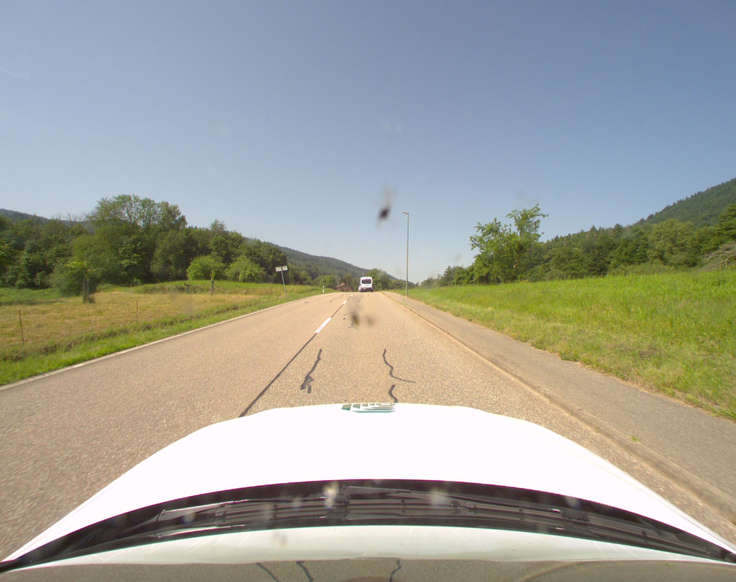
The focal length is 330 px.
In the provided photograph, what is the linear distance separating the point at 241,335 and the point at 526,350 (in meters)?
7.10

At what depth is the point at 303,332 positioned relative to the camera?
981cm

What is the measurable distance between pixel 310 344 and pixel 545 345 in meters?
5.15

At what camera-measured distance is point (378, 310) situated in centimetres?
1706

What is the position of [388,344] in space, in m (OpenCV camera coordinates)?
(0.47, 1.24, 7.89)

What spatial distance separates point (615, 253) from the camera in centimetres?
7379

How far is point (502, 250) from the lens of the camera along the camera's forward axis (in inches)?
1113

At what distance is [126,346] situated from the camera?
7.59 m

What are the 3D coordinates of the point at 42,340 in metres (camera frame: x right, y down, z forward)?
(-8.12, 1.21, 8.21)

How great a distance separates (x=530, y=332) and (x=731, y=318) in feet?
11.0

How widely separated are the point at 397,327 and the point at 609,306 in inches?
221

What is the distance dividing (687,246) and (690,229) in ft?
12.1

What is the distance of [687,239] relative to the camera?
60564 millimetres

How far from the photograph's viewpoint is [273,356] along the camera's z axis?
6.75 m

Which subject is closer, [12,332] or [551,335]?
[551,335]

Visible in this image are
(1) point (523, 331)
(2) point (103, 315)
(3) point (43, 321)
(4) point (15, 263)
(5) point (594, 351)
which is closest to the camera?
(5) point (594, 351)

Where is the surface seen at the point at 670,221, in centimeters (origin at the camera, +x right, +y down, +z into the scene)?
(5794, -1326, 6363)

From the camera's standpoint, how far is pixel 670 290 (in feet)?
24.9

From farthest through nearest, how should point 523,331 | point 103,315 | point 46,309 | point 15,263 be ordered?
1. point 15,263
2. point 46,309
3. point 103,315
4. point 523,331

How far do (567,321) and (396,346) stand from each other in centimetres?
412

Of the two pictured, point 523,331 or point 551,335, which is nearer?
point 551,335

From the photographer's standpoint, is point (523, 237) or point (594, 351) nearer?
point (594, 351)

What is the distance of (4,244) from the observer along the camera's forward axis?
1873 centimetres
